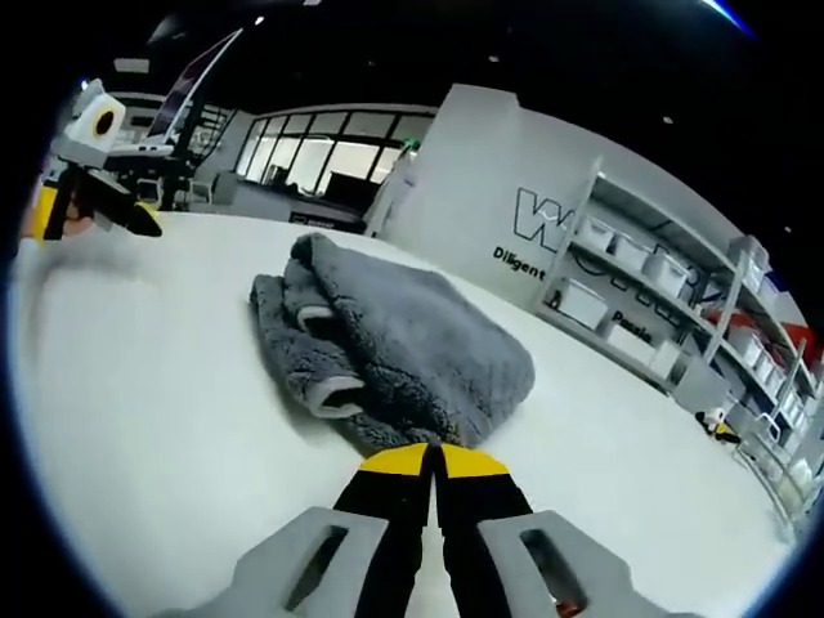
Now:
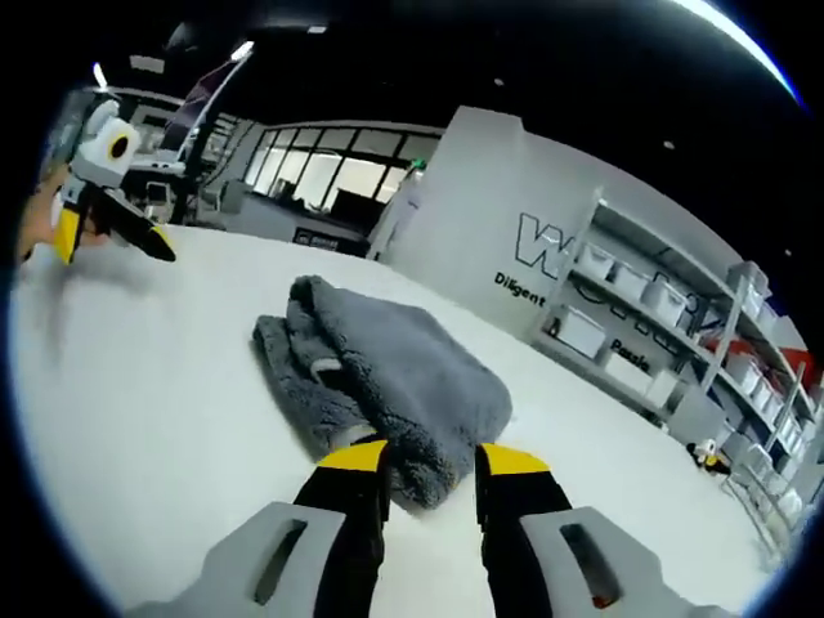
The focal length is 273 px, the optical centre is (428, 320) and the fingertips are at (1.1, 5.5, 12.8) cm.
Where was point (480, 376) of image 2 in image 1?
[500, 336]
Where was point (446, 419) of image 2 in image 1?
[452, 375]
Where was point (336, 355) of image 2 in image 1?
[328, 303]
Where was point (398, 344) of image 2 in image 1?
[402, 299]
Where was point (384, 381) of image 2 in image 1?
[377, 329]
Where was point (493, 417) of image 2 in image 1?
[511, 383]
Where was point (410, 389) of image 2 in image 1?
[410, 341]
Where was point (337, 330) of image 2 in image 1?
[330, 277]
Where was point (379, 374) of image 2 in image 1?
[372, 321]
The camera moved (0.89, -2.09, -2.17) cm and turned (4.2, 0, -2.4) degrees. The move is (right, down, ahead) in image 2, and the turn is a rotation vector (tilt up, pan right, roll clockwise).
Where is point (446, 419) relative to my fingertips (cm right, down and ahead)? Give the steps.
In image 1: (452, 375)
Lens distortion: small
Without the rotation = (452, 375) rotated by (-4.2, 0, 2.4) degrees = (450, 397)
Parallax in y = 397 - 419 = -22 px
Pixels from centre = 397 - 320 = 77 px
Depth = (focal length * move down - pixels from centre * move ahead) / parallax = (273 * (-2.09) - 77 * (-2.17)) / (-22) = (-570.57 - (-167.09)) / (-22) = -403.48 / (-22) = 18.3 cm
Right of the camera ≈ 1.3 cm
Down from the camera ≈ 7.0 cm
From the fingertips = (right, down, depth) - fingertips = (1.3, 7.0, 18.3) - (1.1, 5.5, 12.8) = (0.2, 1.5, 5.5) cm
Between the fingers? no
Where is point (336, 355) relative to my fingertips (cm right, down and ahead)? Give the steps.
In image 1: (328, 303)
Lens distortion: too large to triangulate
Depth by eye ≈ 18.1 cm
Right of the camera ≈ -6.4 cm
Down from the camera ≈ 2.5 cm
From the fingertips = (right, down, depth) - fingertips = (-6.4, 2.5, 18.1) - (1.1, 5.5, 12.8) = (-7.5, -3.0, 5.3) cm
Between the fingers? no
